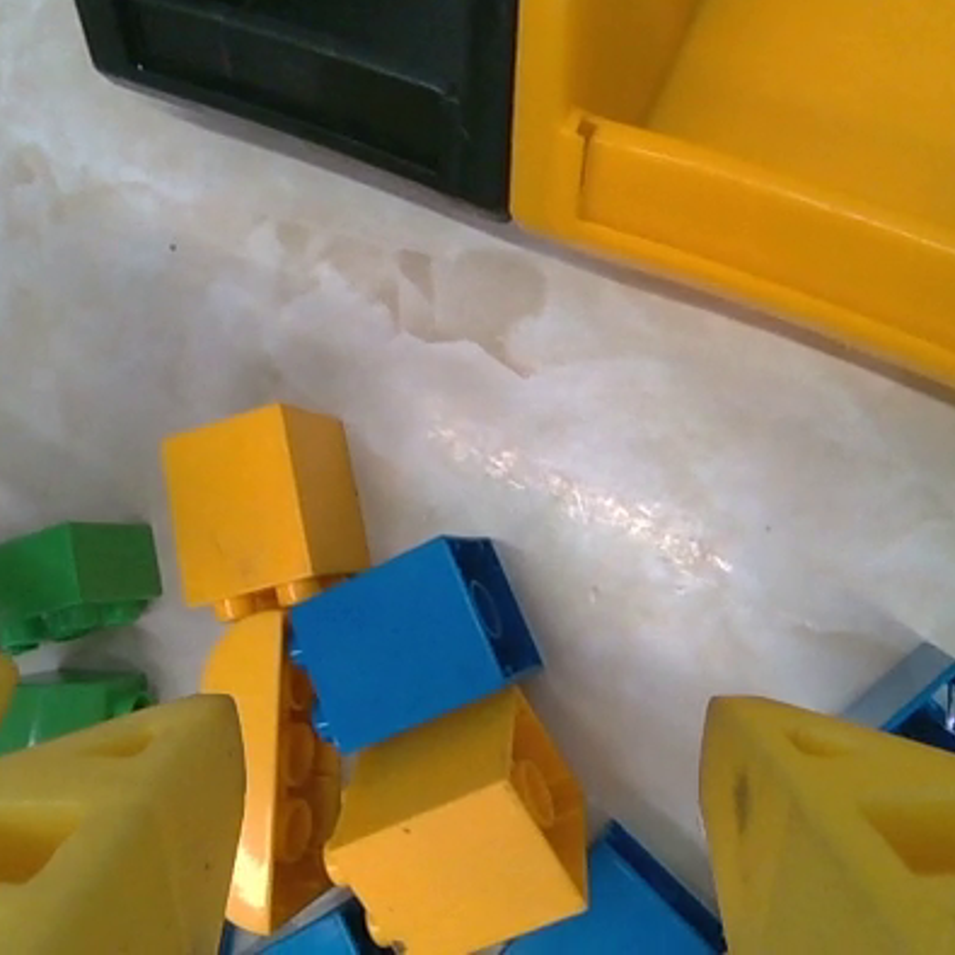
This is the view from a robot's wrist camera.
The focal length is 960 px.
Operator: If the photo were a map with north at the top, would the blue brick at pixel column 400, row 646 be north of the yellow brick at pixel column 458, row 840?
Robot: yes
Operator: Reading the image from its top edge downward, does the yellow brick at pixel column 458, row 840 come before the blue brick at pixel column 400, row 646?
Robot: no
